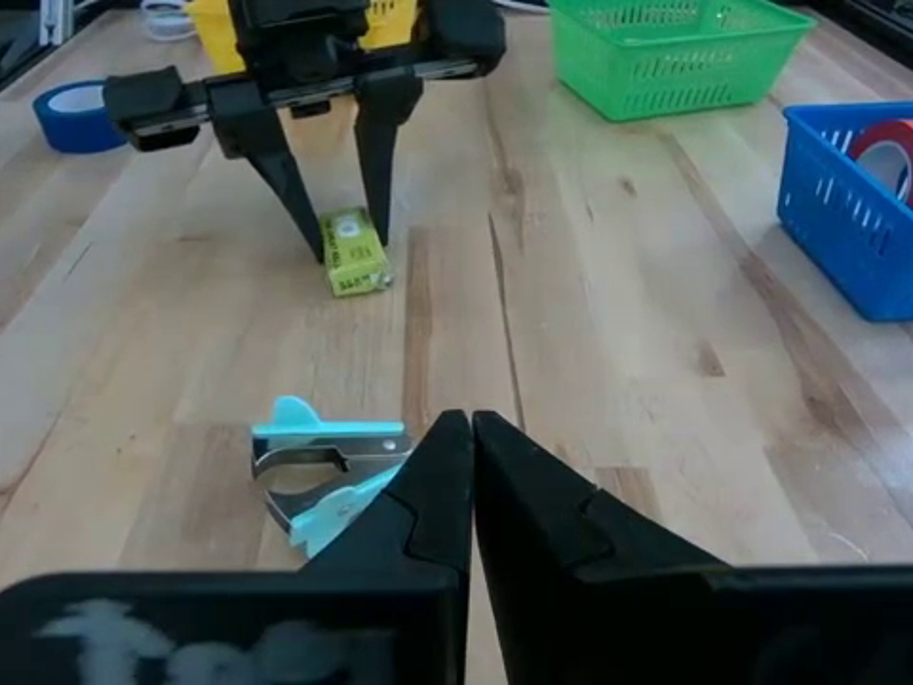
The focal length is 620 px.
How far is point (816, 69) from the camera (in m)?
0.502
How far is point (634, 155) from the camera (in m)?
0.392
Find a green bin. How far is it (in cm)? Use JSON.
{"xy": [657, 56], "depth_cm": 39.1}
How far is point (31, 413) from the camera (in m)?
0.237
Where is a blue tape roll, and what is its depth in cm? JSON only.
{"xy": [69, 111], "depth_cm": 38.9}
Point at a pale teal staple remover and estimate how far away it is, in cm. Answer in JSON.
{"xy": [364, 448], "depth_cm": 20.7}
